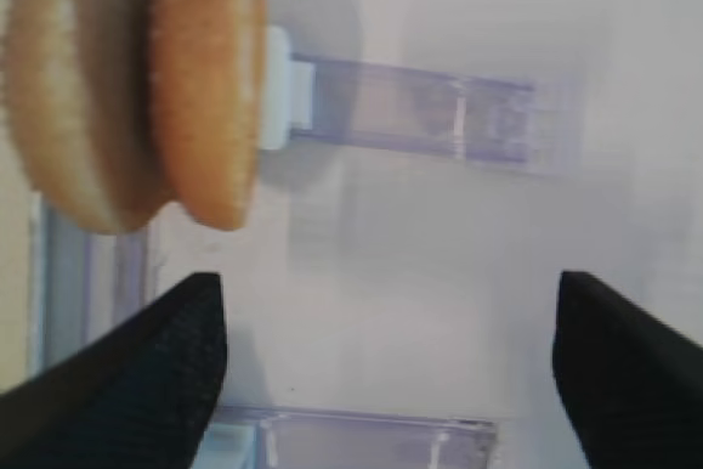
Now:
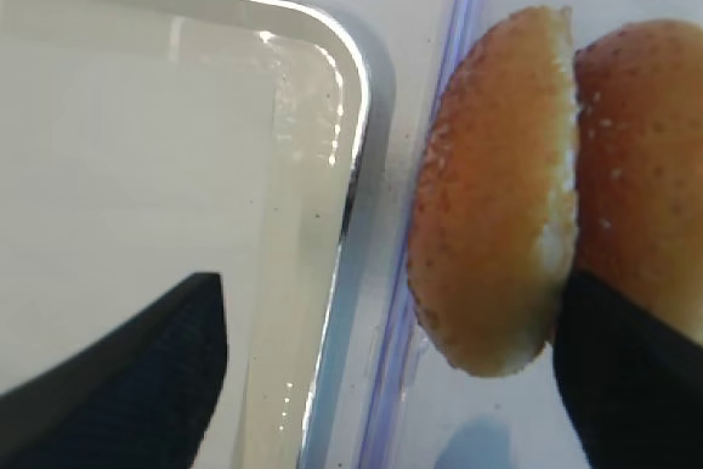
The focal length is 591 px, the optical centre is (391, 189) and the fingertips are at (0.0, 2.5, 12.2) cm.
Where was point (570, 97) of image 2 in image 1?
out of view
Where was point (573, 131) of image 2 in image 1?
out of view
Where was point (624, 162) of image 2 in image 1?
[161, 22]
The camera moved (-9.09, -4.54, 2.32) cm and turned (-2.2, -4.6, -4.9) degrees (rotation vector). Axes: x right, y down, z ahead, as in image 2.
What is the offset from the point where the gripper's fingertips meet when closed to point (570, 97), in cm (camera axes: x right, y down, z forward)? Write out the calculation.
Same point in image 1: out of view, so can't triangulate
Depth by eye ≈ 11.6 cm
Right of the camera = (x − centre x) × depth / focal length = (570 − 391) × 11.6 / 591 = 3.5 cm
Down from the camera = (y − centre y) × depth / focal length = (97 − 189) × 11.6 / 591 = -1.8 cm
From the fingertips = (right, down, depth) − fingertips = (3.5, -1.8, 11.6) − (0.0, 2.5, 12.2) = (3.5, -4.3, -0.6) cm
Would the fingertips close on that exact spot? no
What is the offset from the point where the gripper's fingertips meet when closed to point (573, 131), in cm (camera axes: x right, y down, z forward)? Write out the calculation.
Same point in image 1: out of view, so can't triangulate
Depth by eye ≈ 11.4 cm
Right of the camera = (x − centre x) × depth / focal length = (573 − 391) × 11.4 / 591 = 3.5 cm
Down from the camera = (y − centre y) × depth / focal length = (131 − 189) × 11.4 / 591 = -1.1 cm
From the fingertips = (right, down, depth) − fingertips = (3.5, -1.1, 11.4) − (0.0, 2.5, 12.2) = (3.5, -3.6, -0.8) cm
Would the fingertips close on that exact spot? no
